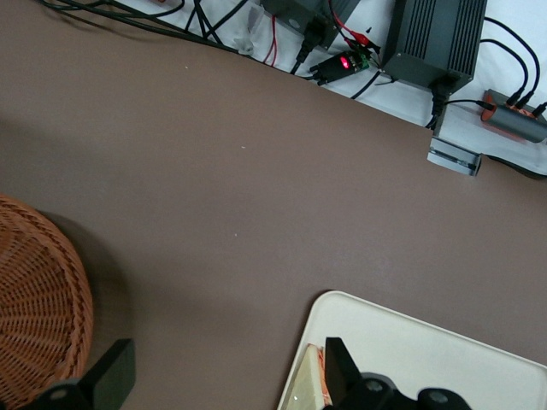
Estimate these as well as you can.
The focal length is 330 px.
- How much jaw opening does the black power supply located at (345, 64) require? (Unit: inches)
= 1.2
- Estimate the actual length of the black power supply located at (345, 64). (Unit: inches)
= 3.0
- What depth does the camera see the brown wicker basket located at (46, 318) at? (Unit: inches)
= 15.0
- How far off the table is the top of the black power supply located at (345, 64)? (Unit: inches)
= 1.0
